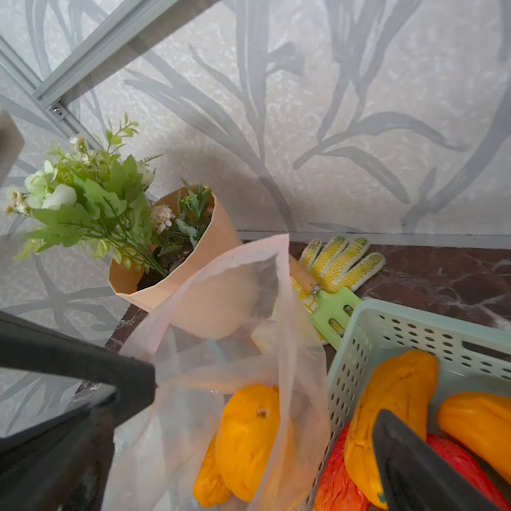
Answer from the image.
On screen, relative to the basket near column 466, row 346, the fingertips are lower.
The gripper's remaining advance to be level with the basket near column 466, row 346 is 0.15 metres.
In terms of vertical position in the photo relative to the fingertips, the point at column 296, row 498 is further down.
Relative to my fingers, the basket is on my right.
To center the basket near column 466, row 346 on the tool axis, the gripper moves 0.22 metres right and 0.11 metres down.
